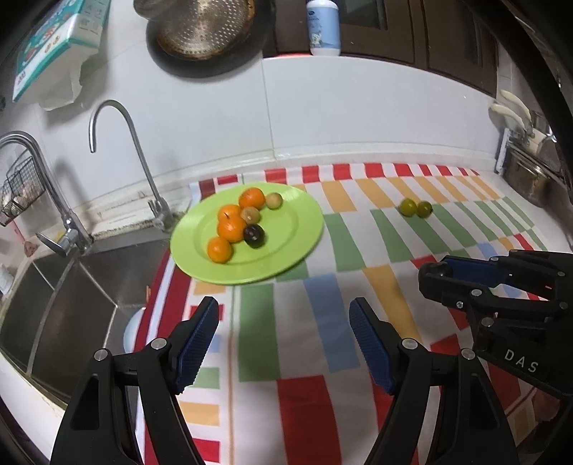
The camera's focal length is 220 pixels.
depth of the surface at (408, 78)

31.2 centimetres

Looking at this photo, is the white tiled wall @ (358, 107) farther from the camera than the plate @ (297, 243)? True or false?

True

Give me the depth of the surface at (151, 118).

32.3 centimetres

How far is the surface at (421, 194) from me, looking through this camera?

35.9 centimetres

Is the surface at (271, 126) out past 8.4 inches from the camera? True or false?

True

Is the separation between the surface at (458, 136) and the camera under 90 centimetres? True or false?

True

